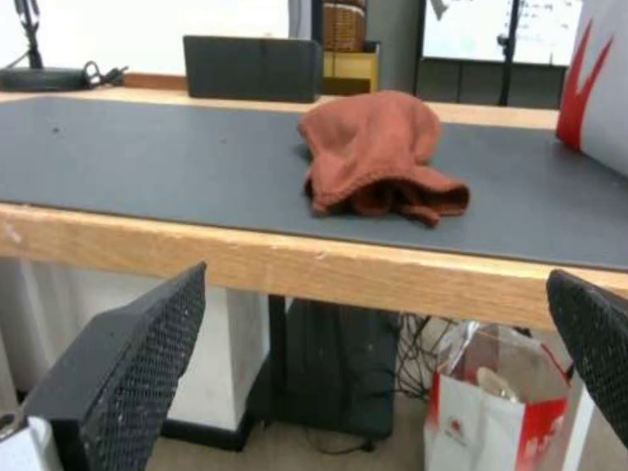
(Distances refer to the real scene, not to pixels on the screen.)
Input: What's the straight distance from pixel [118, 174] over to pixel [119, 393]?
Output: approx. 265 mm
Input: What's the straight distance from pixel [570, 259] over to pixel [600, 208]?
Output: approx. 95 mm
Input: What's the straight distance from pixel [222, 34] over to pixel [289, 381]?
Output: approx. 800 mm
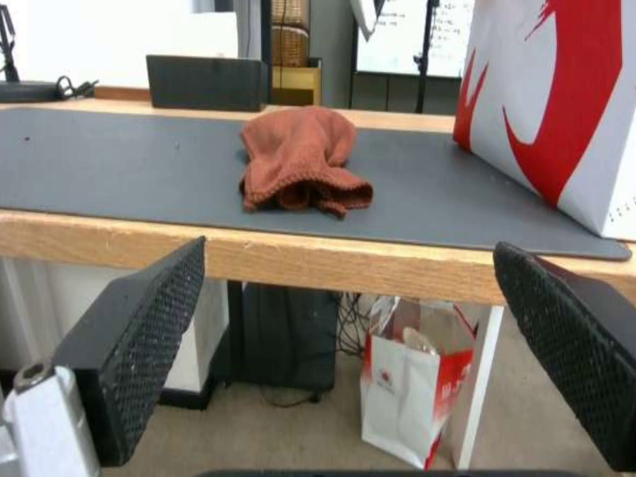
Input: What's the straight distance from pixel [318, 362] over to pixel [123, 218]?
Output: approx. 1027 mm
Input: What's the straight distance from pixel [316, 439] over to pixel [617, 354]?
Output: approx. 1118 mm
Input: What's the straight distance from pixel [343, 393] over to pixel [629, 325]?
Output: approx. 1206 mm
